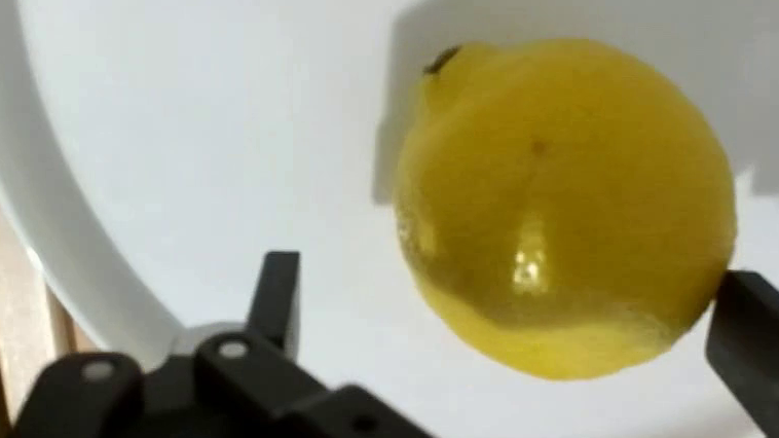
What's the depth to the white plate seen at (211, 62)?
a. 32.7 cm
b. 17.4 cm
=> b
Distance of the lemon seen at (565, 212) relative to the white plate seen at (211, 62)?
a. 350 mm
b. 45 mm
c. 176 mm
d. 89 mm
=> d
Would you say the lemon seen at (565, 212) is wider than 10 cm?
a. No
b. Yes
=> a
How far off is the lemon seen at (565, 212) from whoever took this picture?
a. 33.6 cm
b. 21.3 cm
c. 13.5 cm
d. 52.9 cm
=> c
